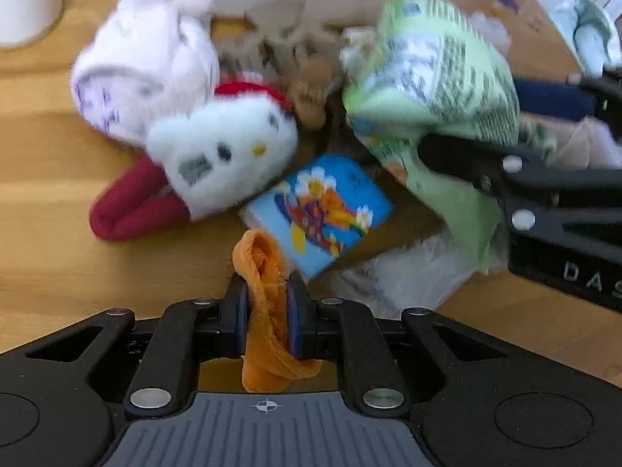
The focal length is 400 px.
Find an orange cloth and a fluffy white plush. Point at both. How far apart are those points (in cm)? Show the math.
Orange cloth: at (270, 366), depth ≈ 11.6 cm
Fluffy white plush: at (222, 154), depth ≈ 17.4 cm
Offset in the image plane ≈ 7.4 cm
Depth offset = 17.4 − 11.6 = 5.8 cm
Distance = √(offset in the image plane² + depth offset²) = √(7.4² + 5.8²) = 9.4 cm
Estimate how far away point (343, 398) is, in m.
0.060
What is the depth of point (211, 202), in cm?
17.5
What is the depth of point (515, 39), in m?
0.424
